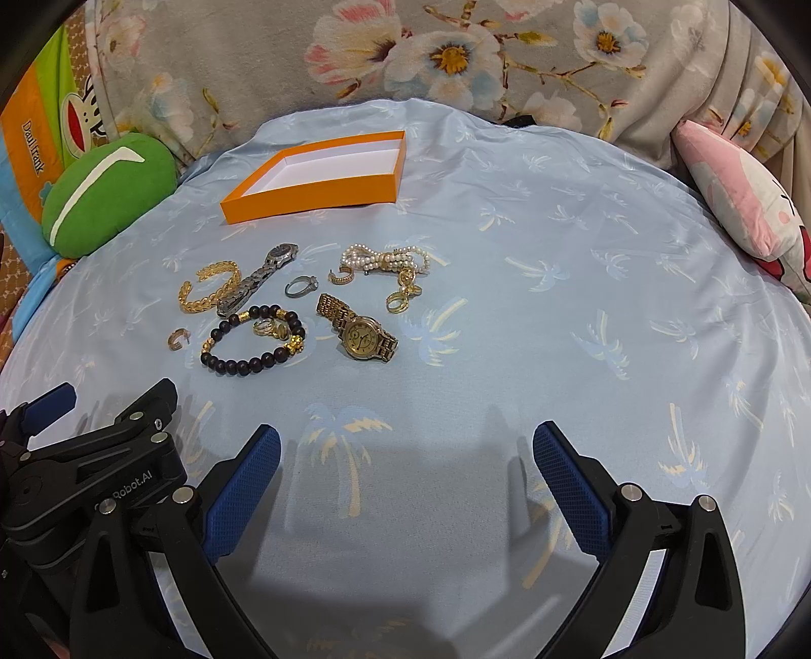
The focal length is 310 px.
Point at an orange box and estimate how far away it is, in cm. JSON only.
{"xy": [378, 158], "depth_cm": 40.0}
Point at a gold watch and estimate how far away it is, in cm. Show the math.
Pixel: (361, 335)
Edges: (344, 347), (362, 315)
Span in pixels = sqrt((362 - 344)^2 + (347 - 315)^2) = 37 px
Actual span: about 1.9 cm
Depth = focal length * actual span / span in pixels = 310 * 1.9 / 37 = 15.9 cm
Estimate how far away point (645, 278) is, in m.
0.213
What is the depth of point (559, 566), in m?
0.089
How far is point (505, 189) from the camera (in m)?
0.327
